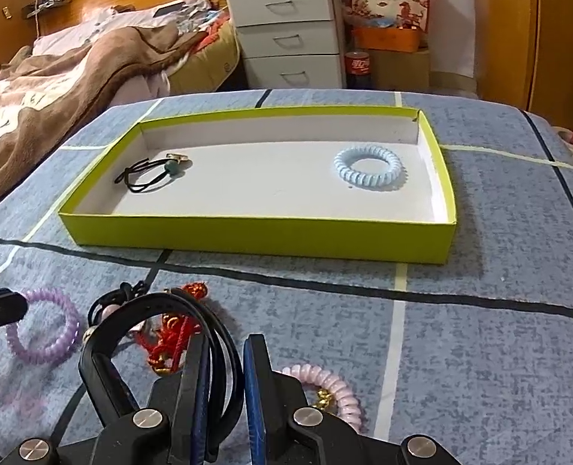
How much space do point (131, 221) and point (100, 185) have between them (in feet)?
0.311

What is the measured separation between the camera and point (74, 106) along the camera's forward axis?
0.732 metres

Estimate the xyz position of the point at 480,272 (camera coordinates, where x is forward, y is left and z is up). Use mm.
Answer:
(205, -121, -23)

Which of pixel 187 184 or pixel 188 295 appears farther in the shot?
pixel 187 184

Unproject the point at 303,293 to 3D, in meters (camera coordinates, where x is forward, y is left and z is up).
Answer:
(0.209, -0.010, -0.034)

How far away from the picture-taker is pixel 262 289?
0.703ft

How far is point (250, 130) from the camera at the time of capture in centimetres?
33.8

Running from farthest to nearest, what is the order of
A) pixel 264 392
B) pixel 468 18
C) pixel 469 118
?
pixel 468 18
pixel 469 118
pixel 264 392

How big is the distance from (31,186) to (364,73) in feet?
4.572

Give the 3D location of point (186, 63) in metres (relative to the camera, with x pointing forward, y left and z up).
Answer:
(1.069, 0.300, 0.550)

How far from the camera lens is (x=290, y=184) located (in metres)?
0.286

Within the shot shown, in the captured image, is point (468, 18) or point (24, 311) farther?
point (468, 18)

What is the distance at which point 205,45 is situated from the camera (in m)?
1.184

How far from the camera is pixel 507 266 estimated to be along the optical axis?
20.5 cm

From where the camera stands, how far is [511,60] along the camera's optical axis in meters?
0.921

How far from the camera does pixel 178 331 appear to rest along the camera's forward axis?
18.4cm

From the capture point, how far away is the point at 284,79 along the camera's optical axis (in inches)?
54.67

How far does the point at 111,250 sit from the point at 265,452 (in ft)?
0.750

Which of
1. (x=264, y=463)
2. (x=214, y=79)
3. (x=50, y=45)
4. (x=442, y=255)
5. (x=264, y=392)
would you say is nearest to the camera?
(x=264, y=463)

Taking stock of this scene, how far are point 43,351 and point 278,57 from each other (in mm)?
1368

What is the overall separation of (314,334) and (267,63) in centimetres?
136.6

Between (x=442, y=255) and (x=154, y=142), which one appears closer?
(x=442, y=255)

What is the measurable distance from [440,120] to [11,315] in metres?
0.401
